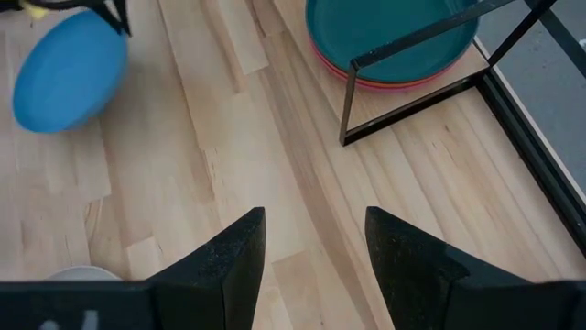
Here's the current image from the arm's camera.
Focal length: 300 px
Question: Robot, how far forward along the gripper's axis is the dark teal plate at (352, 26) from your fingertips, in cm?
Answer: 29.3 cm

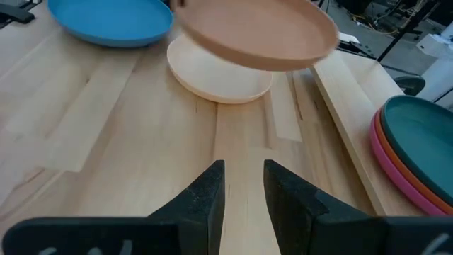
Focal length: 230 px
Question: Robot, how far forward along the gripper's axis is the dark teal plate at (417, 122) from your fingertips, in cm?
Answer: 22.5 cm

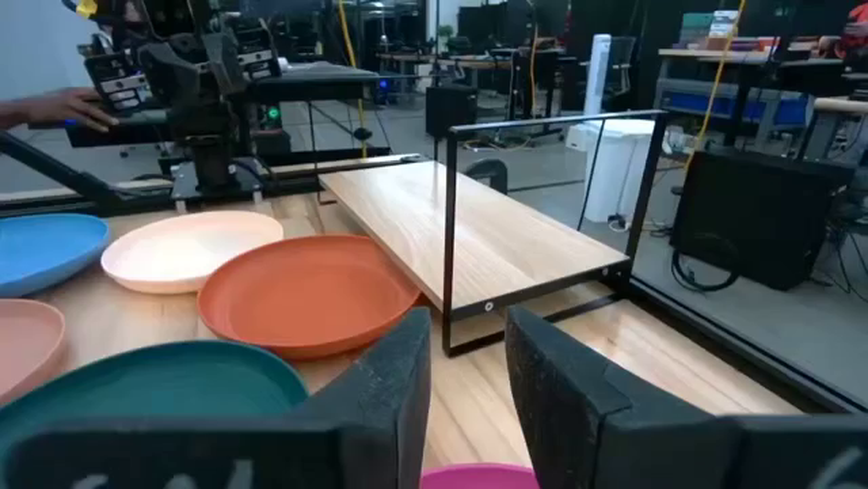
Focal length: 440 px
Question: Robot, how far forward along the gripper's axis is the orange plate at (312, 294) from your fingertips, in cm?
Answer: 29.7 cm

